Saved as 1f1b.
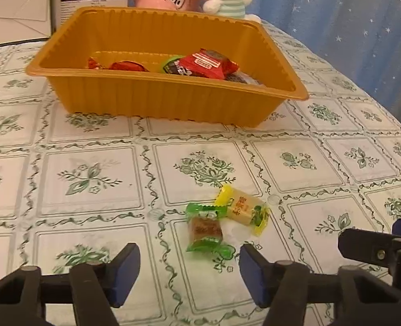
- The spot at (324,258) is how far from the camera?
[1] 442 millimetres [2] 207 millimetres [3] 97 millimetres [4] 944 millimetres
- [2]
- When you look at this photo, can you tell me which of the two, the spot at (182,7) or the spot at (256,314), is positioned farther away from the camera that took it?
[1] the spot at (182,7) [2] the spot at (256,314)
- [1]
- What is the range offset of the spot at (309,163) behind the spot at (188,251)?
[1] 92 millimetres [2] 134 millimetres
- [1]
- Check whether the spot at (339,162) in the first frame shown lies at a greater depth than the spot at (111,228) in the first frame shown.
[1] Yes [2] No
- [1]
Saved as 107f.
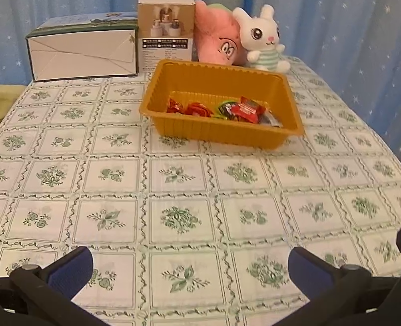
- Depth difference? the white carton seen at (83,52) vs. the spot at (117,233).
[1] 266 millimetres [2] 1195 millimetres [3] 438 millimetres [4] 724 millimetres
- [1]
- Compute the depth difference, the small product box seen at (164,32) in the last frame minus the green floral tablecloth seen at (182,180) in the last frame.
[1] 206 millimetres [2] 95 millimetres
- [1]
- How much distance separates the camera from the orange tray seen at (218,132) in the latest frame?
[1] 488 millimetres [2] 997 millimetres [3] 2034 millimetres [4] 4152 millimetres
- [1]
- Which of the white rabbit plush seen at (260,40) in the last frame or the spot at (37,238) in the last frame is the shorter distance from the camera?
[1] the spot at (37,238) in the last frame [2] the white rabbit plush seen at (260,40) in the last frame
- [1]
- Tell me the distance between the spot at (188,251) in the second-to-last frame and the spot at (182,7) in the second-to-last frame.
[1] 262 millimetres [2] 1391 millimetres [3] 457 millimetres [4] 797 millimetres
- [3]
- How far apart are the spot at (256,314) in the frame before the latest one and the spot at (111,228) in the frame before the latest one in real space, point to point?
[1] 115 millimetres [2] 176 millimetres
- [1]
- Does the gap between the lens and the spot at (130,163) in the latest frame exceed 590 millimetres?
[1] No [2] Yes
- [1]
